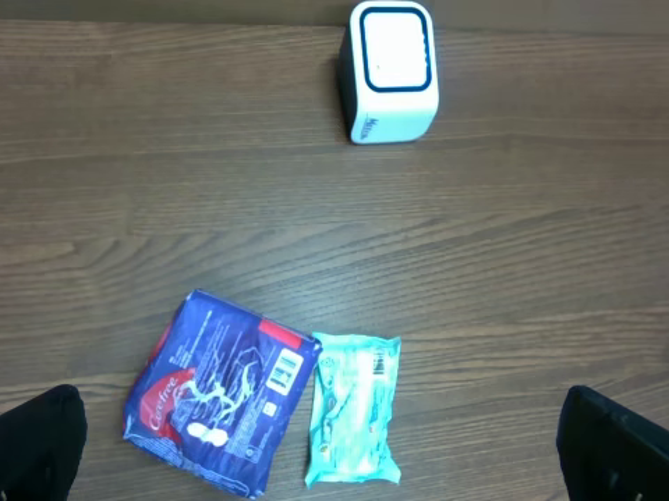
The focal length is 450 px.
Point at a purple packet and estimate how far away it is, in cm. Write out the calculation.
Position in the image: (220, 383)
Opposite edges: (185, 470), (251, 313)
Size in pixels = sqrt((251 - 185)^2 + (470 - 313)^2) = 170 px
Real size: about 12.4 cm
Distance = focal length * real size / size in pixels = 450 * 12.4 / 170 = 32.8 cm
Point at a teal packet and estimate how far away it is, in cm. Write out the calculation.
Position in the image: (357, 370)
Opposite edges: (312, 409), (390, 414)
Size in pixels = sqrt((390 - 312)^2 + (414 - 409)^2) = 78 px
Real size: about 6.8 cm
Distance = focal length * real size / size in pixels = 450 * 6.8 / 78 = 39.2 cm
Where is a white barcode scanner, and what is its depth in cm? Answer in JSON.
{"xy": [388, 81], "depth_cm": 45.0}
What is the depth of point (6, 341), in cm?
38.1
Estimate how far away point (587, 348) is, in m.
0.48
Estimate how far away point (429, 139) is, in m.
0.52
